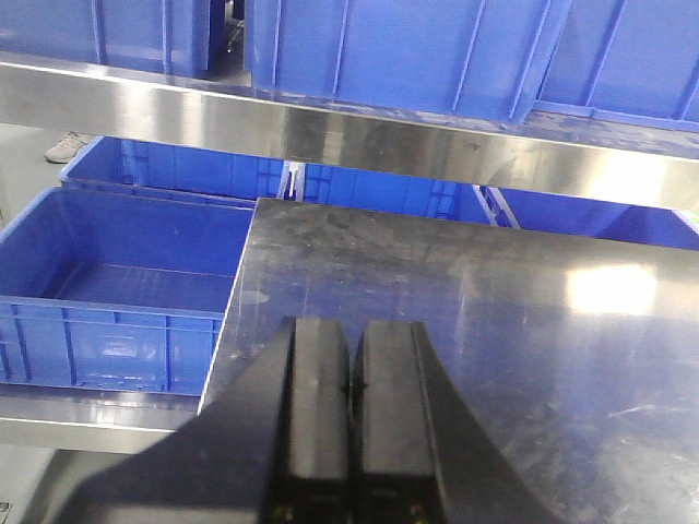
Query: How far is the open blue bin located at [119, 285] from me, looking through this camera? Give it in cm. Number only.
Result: 104.4
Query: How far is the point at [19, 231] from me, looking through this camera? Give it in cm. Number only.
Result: 89.1
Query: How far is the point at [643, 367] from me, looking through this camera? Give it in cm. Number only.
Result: 42.8
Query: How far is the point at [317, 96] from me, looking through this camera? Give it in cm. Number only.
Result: 58.7
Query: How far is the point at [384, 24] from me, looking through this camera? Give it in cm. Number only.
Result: 55.5
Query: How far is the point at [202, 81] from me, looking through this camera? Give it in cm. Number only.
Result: 55.7
